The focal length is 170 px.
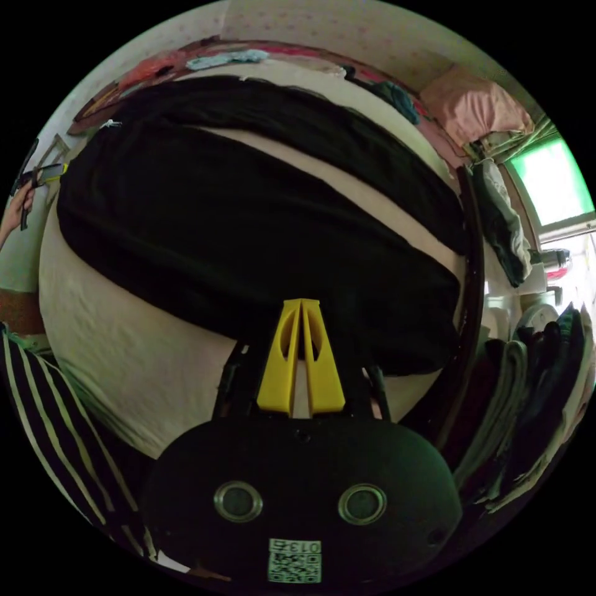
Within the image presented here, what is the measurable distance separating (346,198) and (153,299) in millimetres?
318

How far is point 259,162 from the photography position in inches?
8.44

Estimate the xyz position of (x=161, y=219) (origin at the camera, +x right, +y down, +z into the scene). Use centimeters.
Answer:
(-20.1, -12.1, 18.6)

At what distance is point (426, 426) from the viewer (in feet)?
0.823

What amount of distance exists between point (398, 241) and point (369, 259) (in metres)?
0.075

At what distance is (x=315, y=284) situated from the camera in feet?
0.733

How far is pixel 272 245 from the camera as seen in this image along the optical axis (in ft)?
0.715

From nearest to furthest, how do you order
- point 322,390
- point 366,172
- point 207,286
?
point 322,390 < point 207,286 < point 366,172

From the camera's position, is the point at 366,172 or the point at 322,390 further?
the point at 366,172

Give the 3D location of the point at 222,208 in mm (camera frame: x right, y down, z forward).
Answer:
(-107, -130, 205)

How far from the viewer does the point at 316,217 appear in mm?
227

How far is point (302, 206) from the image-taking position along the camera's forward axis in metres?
0.222

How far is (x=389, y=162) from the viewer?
272mm

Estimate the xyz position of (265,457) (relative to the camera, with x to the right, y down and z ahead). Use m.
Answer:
(-0.010, 0.045, 0.039)

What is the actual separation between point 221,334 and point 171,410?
14.5cm

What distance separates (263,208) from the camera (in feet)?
0.706

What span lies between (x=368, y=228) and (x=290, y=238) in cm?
12.3

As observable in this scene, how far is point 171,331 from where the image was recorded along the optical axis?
7.41 inches

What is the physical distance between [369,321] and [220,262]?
0.218 m

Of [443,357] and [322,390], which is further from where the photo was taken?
[443,357]

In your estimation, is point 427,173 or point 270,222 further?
point 427,173

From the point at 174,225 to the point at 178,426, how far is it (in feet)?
0.961

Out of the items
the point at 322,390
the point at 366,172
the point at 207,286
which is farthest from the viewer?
the point at 366,172
